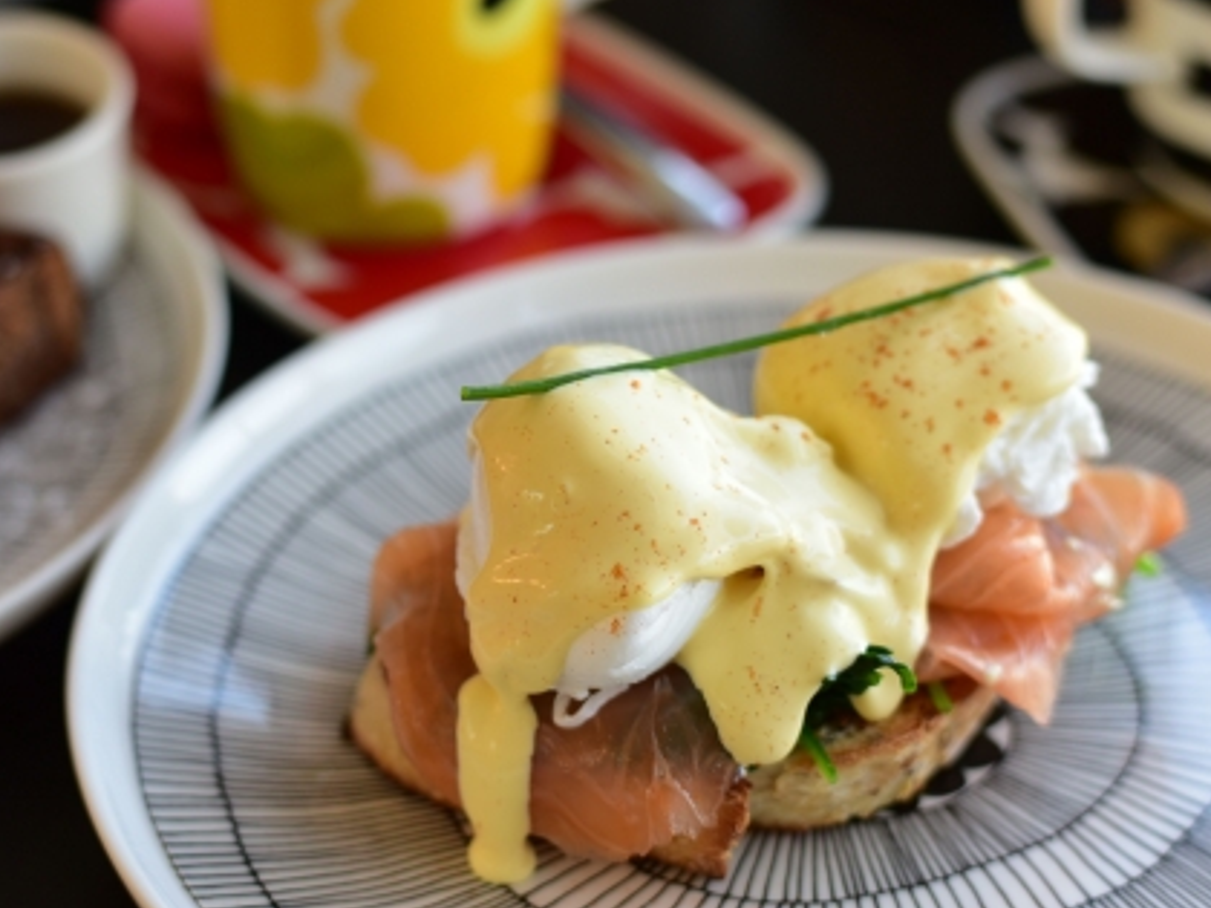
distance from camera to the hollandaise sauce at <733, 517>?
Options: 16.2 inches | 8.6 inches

16.2 inches

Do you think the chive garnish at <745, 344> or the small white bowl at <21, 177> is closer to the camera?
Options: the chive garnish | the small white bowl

the chive garnish

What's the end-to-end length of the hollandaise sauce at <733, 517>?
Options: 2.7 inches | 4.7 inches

4.7 inches

